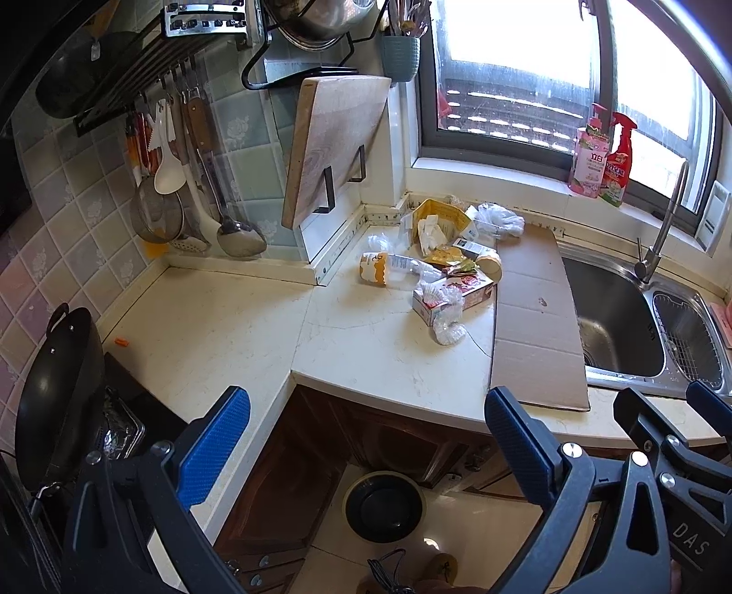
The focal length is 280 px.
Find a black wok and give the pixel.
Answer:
(55, 393)

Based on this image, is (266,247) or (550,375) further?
(266,247)

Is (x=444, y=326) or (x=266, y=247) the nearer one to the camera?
(x=444, y=326)

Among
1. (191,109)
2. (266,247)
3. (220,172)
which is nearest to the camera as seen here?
(191,109)

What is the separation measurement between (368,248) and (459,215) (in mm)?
203

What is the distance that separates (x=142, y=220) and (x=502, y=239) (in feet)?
2.61

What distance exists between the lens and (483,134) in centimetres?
65.8

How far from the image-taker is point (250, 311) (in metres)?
0.51

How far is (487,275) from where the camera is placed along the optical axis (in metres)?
0.48

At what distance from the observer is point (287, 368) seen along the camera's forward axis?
1.352 feet

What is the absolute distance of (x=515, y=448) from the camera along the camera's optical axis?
0.08m

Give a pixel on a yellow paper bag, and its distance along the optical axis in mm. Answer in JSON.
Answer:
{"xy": [444, 221], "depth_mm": 586}

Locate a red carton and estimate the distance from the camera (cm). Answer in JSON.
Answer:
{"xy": [462, 294], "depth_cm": 40.8}

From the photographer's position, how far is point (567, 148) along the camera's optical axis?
1.874 ft

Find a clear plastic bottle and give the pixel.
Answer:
(393, 268)

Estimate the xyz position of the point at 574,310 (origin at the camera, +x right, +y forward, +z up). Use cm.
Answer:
(38.5, 41.4, -0.2)

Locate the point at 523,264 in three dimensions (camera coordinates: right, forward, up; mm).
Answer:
(329, 515, 93)

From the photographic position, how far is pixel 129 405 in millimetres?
364

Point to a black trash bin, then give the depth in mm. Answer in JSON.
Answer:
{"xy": [384, 505], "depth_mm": 817}

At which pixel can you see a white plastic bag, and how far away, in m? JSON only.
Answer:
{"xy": [499, 219], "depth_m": 0.553}

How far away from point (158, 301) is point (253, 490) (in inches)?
19.81

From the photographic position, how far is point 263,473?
406 millimetres

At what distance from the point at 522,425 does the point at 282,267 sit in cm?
51.8
